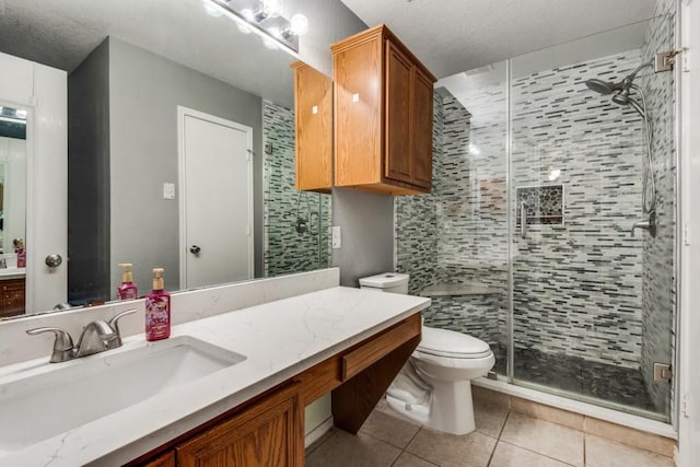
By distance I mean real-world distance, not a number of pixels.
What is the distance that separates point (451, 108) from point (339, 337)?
8.11 feet

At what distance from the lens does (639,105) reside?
2.13m

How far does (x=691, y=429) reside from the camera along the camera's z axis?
4.53 ft

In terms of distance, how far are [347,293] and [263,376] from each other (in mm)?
936

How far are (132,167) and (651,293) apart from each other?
9.12 feet

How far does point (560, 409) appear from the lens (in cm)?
188

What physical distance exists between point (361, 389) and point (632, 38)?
2.82m

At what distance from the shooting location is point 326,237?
1792 millimetres

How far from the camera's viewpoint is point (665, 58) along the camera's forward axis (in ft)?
5.36

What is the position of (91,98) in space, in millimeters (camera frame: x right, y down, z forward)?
(-740, -385, 915)

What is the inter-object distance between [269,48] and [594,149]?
2361 millimetres

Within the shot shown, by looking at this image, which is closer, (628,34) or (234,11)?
(234,11)

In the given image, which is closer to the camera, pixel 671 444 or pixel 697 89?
pixel 697 89

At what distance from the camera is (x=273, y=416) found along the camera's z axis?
0.73 metres

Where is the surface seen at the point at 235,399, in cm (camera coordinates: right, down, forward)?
(-23, 33, 64)

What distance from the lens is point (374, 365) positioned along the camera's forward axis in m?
1.58

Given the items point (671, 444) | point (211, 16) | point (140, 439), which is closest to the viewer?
point (140, 439)

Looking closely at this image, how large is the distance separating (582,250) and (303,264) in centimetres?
212

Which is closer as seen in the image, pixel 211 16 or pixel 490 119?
pixel 211 16

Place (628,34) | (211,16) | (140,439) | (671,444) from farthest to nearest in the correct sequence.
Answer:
(628,34)
(671,444)
(211,16)
(140,439)

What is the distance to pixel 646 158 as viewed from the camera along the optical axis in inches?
82.7

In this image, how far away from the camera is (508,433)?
1.78m

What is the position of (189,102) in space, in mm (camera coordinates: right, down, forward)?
(-578, -473, 1152)
